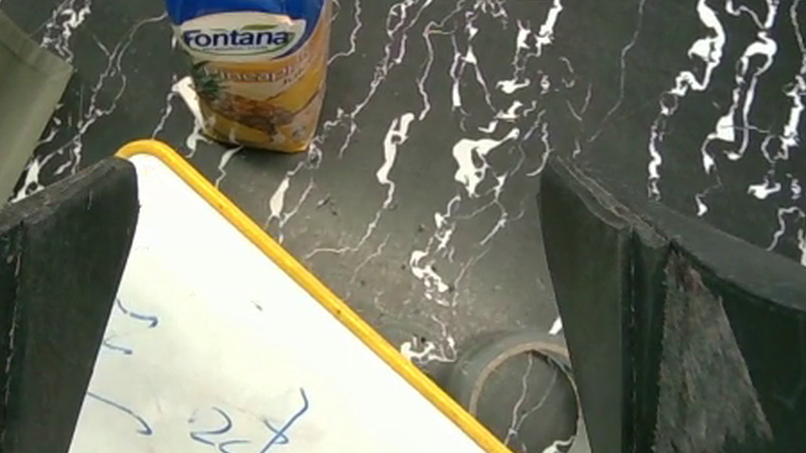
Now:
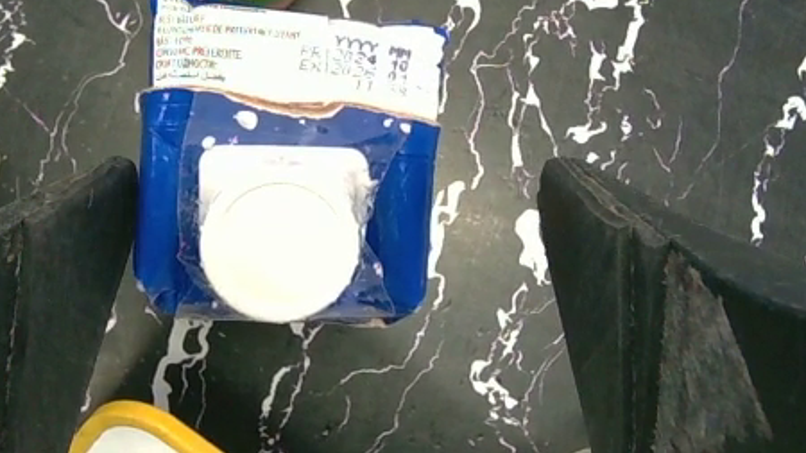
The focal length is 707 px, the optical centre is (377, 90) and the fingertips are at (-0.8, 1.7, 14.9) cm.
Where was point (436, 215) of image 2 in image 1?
[389, 137]
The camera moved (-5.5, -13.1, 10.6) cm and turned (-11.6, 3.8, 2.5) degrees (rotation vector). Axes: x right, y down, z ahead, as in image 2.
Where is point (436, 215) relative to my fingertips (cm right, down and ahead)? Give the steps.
In image 1: (389, 137)
Lens distortion: small
Corrected for the turn = (389, 137) rotated by (11.6, -3.8, -2.5) degrees = (341, -6)
Shift in y = -6 - 215 = -221 px
Pixels from centre = -6 - 90 = -96 px
Depth = (focal length * move down - pixels from centre * move ahead) / shift = (707 * (-13.1) - (-96) * 10.6) / (-221) = (-9261.7 - (-1017.6)) / (-221) = -8244.1 / (-221) = 37.3 cm
Right of the camera = (x - centre x) * depth / focal length = (436 - 377) * 37.3 / 707 = 3.1 cm
Down from the camera = (y - centre y) * depth / focal length = (215 - 90) * 37.3 / 707 = 6.6 cm
From the fingertips = (right, down, depth) - fingertips = (3.1, 6.6, 37.3) - (-0.8, 1.7, 14.9) = (3.9, 4.9, 22.4) cm
Is that point where the fingertips would close? no
